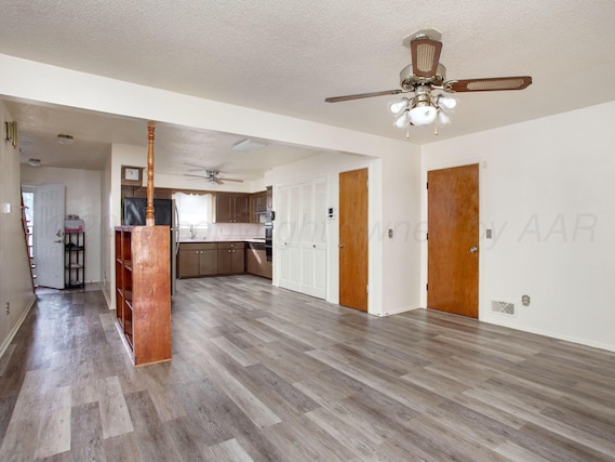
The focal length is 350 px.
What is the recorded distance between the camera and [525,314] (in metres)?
3.99

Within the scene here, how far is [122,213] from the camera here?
18.2 ft

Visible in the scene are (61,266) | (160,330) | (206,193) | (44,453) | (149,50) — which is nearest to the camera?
(44,453)

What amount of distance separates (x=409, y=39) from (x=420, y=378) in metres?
2.47

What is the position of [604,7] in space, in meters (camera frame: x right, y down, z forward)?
(1.63, -1.23, 1.87)

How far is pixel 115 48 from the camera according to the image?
2447 millimetres

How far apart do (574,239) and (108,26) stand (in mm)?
4449

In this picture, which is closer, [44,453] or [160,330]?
[44,453]

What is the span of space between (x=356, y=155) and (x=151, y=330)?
3225mm

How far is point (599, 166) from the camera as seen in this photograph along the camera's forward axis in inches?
134

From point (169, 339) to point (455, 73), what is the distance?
3.33 metres

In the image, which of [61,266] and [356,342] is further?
[61,266]

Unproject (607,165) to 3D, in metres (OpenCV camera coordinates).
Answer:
(2.95, -0.65, 3.34)

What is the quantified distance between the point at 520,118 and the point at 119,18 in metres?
3.88

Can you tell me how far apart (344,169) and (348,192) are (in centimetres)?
36

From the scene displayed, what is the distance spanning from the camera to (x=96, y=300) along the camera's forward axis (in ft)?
19.3

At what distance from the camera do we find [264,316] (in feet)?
15.5

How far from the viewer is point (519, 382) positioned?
8.83 ft

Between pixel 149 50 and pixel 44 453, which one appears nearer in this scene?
pixel 44 453

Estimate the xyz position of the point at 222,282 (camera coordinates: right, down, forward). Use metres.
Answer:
(-1.80, 1.10, 7.53)

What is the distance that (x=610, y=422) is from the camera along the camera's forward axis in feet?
7.00

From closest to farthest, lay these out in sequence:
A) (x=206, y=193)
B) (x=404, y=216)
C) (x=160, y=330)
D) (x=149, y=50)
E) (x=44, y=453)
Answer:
(x=44, y=453), (x=149, y=50), (x=160, y=330), (x=404, y=216), (x=206, y=193)

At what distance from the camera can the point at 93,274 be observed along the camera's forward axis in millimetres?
7657
